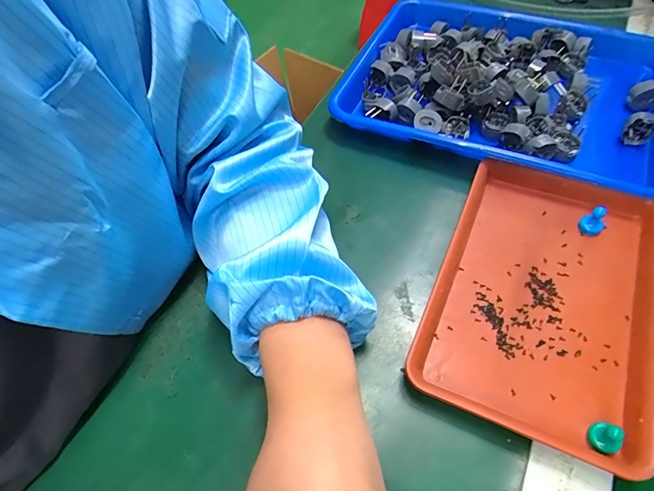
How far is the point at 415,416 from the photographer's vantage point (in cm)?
27.0

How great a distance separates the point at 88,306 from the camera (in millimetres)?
238

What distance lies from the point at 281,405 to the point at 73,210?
0.502 ft

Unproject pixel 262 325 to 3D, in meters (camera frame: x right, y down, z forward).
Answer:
(-0.041, 0.051, 0.249)

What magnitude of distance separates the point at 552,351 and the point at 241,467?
0.23m

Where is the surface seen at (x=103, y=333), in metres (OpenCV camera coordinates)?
(-0.146, 0.058, 0.261)

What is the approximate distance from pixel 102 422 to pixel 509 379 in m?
0.29

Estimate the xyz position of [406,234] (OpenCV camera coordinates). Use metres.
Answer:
(0.072, -0.010, 0.359)

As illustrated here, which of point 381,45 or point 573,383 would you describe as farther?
point 381,45

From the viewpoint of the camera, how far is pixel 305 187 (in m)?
0.29

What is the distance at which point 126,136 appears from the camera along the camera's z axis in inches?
9.05

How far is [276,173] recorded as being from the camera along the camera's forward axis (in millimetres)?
284

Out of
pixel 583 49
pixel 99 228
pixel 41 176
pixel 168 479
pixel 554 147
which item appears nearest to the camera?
pixel 41 176

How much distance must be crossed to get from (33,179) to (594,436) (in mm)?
349

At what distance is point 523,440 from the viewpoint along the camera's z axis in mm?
253

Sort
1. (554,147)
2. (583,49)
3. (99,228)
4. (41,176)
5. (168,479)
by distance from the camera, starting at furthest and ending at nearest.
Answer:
1. (583,49)
2. (554,147)
3. (168,479)
4. (99,228)
5. (41,176)

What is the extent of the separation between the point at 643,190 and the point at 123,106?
399 mm

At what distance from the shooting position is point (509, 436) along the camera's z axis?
0.26 m

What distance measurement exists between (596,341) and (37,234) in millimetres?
361

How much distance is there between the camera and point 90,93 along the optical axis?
20.5cm

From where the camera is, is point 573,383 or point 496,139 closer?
point 573,383

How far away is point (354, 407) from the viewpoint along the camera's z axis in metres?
0.23
